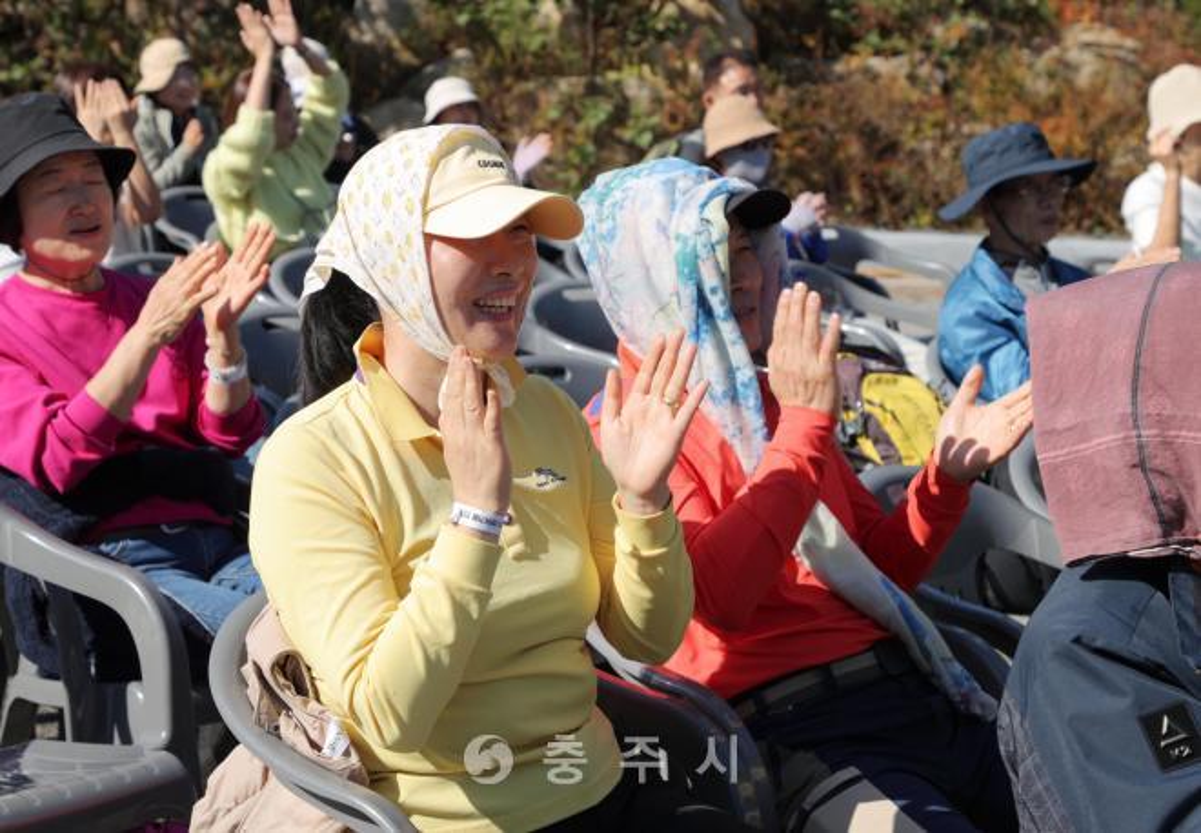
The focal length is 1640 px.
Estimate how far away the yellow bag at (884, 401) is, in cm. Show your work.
Endpoints: (855, 350), (855, 467)
Real span ≈ 30.1 cm
Apparent span = 467 − 350 = 117 px
Distance from the camera = focal length × real span ÷ apparent span = 1640 × 30.1 ÷ 117 = 421.9 cm
